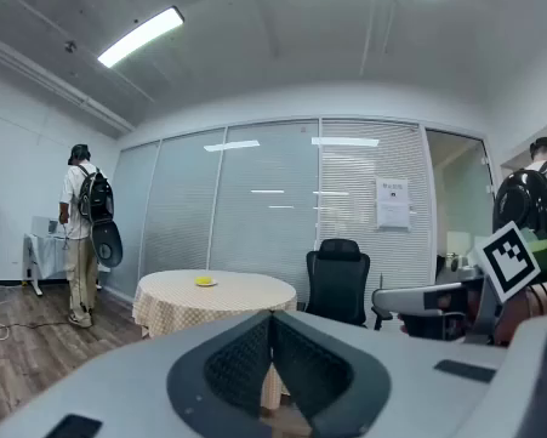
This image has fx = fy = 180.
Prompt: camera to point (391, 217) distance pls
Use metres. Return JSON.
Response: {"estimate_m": 1.50}

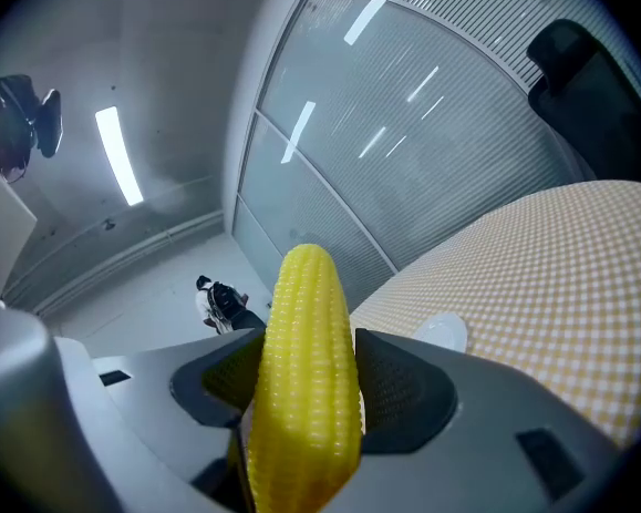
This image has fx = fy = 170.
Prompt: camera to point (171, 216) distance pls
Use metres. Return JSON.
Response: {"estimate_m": 2.22}

